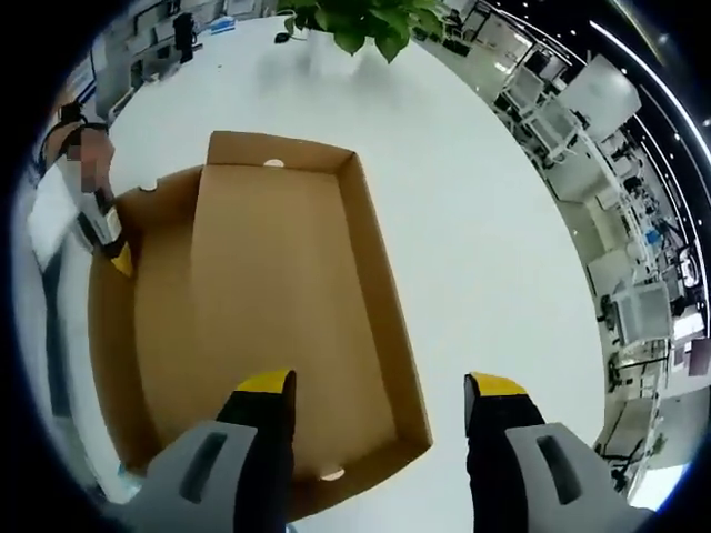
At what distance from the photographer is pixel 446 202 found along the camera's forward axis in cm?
34.9

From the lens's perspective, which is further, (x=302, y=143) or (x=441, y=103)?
(x=441, y=103)

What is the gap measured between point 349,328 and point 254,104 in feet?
1.45

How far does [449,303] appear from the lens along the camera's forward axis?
0.29 meters

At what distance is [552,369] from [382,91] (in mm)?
688

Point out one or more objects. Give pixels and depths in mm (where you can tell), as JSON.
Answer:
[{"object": "green plant", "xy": [362, 22]}, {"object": "box", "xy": [267, 255], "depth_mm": 181}]

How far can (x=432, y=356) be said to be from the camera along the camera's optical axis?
0.26 m

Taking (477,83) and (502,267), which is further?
(477,83)

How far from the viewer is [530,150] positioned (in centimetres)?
188.7

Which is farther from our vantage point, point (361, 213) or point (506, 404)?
point (361, 213)

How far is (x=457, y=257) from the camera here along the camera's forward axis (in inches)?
12.53

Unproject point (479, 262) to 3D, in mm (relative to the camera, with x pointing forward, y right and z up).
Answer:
(328, 162, 11)

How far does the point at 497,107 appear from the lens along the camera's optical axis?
7.150 feet

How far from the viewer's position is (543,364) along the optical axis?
11.95 inches

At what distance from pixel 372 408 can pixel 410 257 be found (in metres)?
0.19

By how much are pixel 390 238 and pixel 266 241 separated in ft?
0.54

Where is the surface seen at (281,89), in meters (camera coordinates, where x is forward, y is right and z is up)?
(0.359, -0.191, 0.384)

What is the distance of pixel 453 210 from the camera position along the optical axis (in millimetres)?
347
